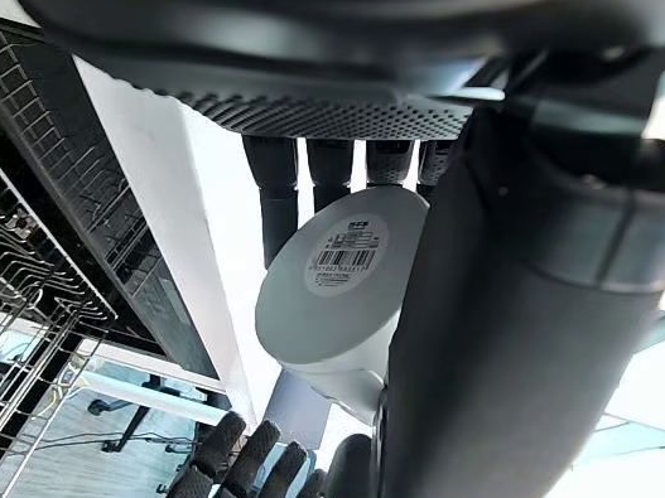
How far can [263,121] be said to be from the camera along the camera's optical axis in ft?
0.309

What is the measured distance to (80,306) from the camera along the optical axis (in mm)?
639

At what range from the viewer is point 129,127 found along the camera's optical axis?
0.563 feet

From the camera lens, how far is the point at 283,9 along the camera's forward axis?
1.60 inches

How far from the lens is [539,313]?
4.5cm

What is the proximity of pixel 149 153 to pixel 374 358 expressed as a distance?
14.5 centimetres

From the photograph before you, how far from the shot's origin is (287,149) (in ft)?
0.422

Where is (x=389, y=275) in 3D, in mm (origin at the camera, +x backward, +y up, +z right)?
(-109, -8, 17)

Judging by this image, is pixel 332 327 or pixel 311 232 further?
pixel 311 232

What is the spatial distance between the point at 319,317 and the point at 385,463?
47mm

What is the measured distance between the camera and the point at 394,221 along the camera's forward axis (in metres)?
0.118

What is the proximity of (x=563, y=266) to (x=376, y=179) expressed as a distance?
0.334 feet

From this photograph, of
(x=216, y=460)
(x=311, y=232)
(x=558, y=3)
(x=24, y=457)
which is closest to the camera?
(x=558, y=3)

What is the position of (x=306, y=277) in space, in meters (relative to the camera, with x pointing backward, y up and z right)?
(-0.126, -0.009, -0.008)

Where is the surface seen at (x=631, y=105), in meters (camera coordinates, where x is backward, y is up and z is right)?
(-0.040, 0.017, 0.034)

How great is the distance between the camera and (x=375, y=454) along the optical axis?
0.334ft

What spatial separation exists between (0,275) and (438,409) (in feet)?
2.262

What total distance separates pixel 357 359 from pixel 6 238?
54.7 cm

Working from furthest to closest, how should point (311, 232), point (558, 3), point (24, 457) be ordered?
1. point (24, 457)
2. point (311, 232)
3. point (558, 3)

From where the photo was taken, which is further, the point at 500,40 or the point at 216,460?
the point at 216,460

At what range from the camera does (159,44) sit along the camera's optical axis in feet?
0.153

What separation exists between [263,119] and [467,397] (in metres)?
0.075

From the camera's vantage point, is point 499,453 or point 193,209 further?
point 193,209
